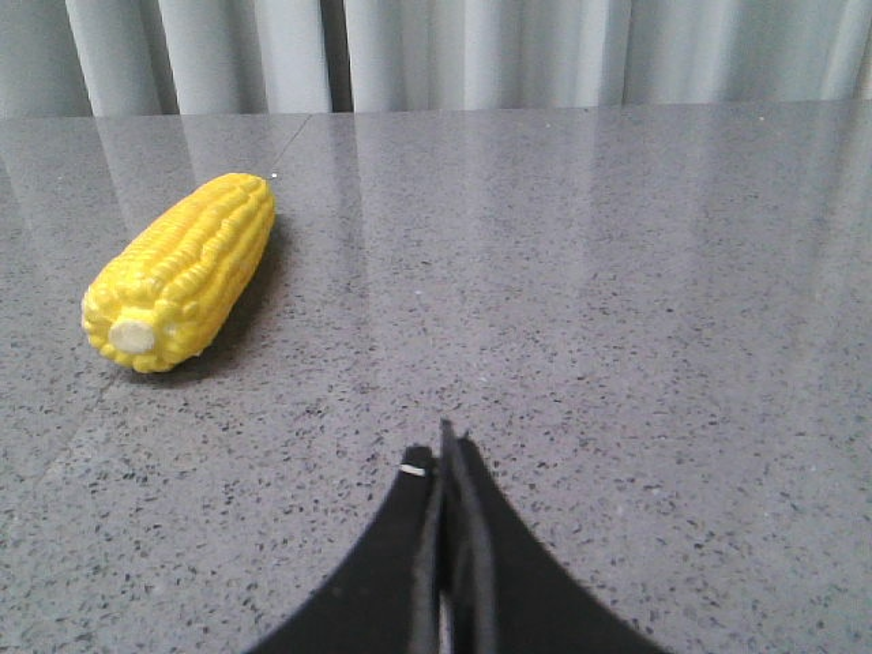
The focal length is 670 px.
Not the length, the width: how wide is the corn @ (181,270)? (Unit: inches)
2 in
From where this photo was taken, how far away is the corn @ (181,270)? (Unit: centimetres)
26 cm
